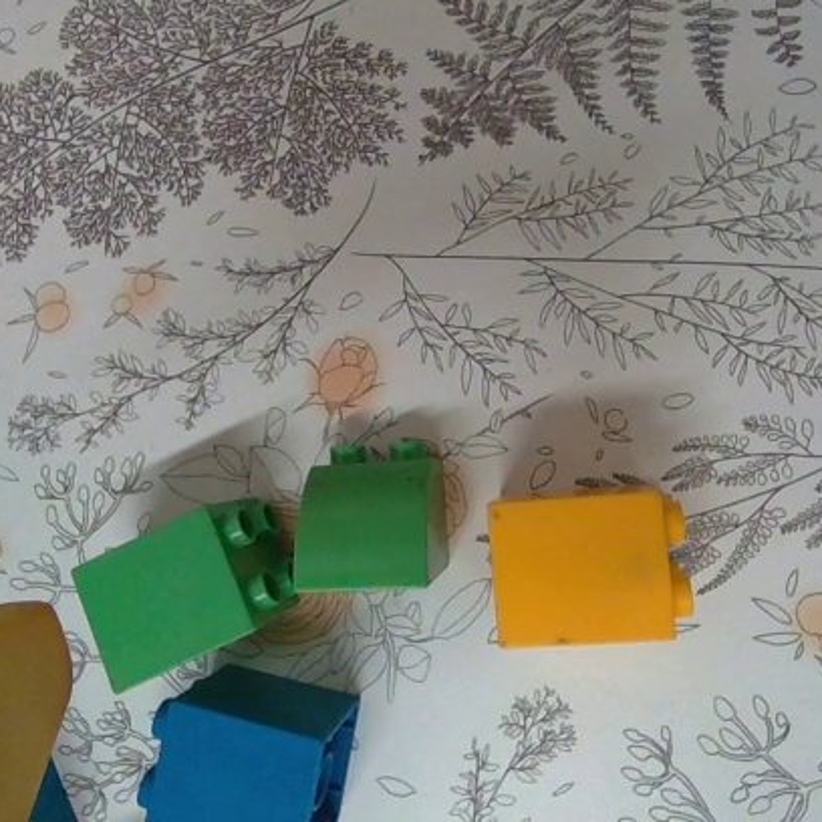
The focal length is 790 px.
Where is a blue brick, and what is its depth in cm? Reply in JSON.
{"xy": [252, 750], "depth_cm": 17.6}
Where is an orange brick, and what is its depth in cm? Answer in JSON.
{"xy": [585, 569], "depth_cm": 17.1}
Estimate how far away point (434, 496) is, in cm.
19.1
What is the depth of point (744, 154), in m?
0.209
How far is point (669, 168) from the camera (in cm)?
21.1
